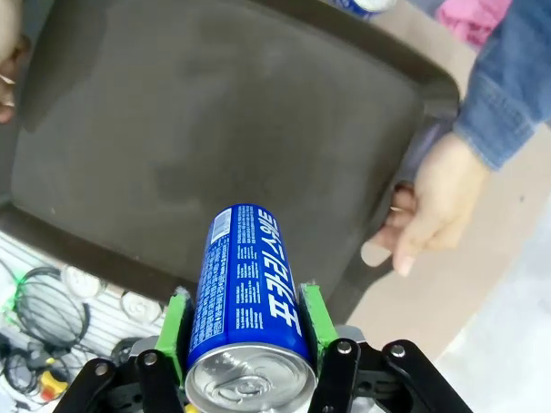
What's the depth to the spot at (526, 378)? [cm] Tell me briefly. The depth of the spot at (526, 378) is 102.0cm.
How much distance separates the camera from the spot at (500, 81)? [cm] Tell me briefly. The depth of the spot at (500, 81) is 18.5cm.
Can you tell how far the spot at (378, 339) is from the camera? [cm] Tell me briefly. The spot at (378, 339) has a depth from the camera of 56.4cm.
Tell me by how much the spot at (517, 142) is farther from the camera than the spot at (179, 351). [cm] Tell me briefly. In this image, the spot at (517, 142) is behind the spot at (179, 351) by roughly 9.3cm.
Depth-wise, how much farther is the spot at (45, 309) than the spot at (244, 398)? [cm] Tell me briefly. The spot at (45, 309) sits deeper in the scene than the spot at (244, 398), by 56.6cm.
